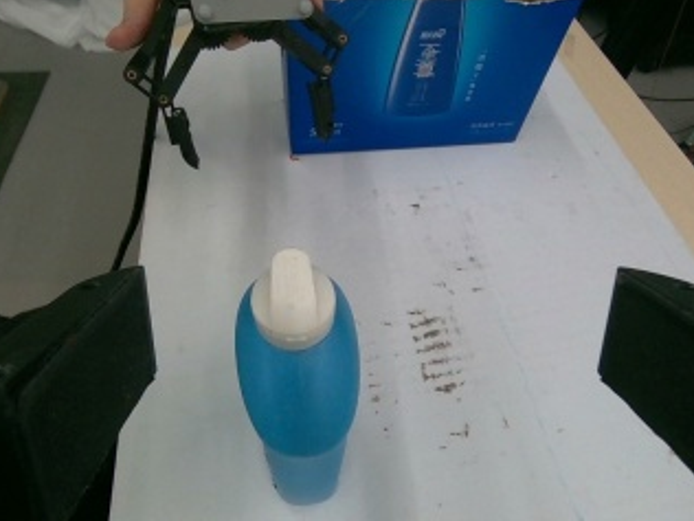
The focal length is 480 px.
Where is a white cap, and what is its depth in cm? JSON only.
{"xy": [295, 291], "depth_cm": 17.5}
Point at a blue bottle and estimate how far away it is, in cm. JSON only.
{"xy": [295, 328], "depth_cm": 17.6}
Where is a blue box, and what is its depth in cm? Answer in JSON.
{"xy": [446, 58], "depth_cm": 42.0}
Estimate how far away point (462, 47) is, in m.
0.414
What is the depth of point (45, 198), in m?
1.324
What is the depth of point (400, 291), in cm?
40.7
